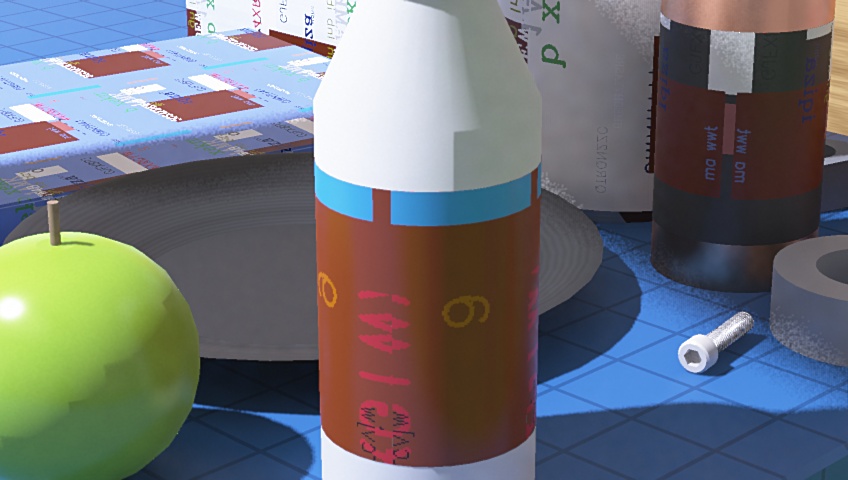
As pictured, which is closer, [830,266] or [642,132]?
[830,266]

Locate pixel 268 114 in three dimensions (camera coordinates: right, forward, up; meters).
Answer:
(-0.057, 0.688, 0.046)

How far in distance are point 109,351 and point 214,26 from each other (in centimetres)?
44.2

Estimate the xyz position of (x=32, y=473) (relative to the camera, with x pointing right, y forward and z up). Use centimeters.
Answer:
(-8.7, 41.9, -5.2)

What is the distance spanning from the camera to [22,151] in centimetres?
64.6

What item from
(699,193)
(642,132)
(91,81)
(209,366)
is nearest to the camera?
(209,366)

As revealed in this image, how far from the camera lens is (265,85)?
72.6 centimetres

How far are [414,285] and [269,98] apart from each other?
0.32 metres

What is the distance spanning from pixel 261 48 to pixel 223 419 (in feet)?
1.08

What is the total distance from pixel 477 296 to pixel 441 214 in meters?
0.02

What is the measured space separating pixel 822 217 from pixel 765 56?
105 mm

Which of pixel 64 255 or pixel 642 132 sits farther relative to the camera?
pixel 642 132

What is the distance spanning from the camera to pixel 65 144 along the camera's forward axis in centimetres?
65.3

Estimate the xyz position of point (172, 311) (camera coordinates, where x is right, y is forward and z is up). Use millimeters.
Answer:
(-57, 428, -16)

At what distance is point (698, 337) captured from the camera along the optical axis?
0.50 meters

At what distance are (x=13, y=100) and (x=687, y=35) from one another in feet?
0.93

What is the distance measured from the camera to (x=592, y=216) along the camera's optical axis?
615 millimetres

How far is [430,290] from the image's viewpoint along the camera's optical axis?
40.3 centimetres

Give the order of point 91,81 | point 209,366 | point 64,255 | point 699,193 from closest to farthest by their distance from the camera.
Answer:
point 64,255
point 209,366
point 699,193
point 91,81

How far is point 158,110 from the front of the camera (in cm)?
69.3

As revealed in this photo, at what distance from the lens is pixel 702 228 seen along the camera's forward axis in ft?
1.82

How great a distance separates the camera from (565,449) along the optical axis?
1.508 feet

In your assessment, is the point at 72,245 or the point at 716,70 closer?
the point at 72,245
